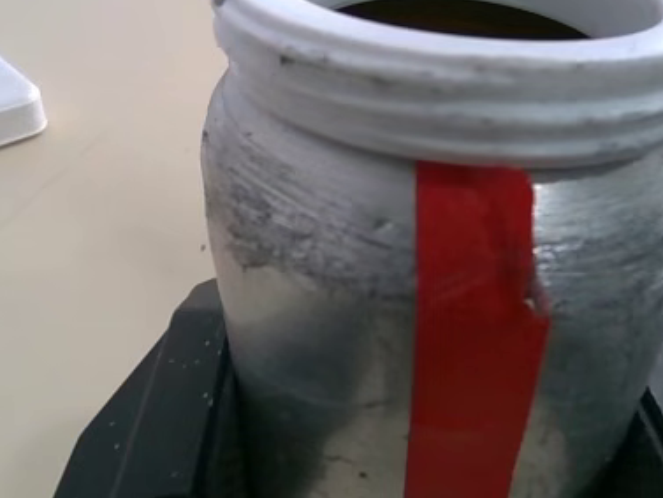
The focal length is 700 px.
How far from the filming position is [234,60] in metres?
0.058

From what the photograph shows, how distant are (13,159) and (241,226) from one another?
0.396 meters

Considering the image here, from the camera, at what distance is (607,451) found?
0.064 m

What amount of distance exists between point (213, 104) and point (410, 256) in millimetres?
24

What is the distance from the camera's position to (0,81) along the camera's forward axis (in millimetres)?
436

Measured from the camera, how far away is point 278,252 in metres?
0.057

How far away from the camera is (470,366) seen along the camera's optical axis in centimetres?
5.5

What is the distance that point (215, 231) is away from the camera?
6.2 centimetres

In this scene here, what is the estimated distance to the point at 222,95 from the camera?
0.061 meters

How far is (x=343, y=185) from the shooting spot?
54 millimetres

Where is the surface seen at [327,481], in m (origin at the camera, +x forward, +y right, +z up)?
(0.064, 0.000, -0.022)

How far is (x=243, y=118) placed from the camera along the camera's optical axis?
0.058 meters

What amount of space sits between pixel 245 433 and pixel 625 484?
3.8 centimetres

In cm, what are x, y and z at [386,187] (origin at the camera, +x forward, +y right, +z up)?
(5.3, 0.4, 0.5)

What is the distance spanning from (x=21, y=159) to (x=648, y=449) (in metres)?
0.412

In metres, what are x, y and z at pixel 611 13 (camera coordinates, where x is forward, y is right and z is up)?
(0.064, 0.026, 0.022)
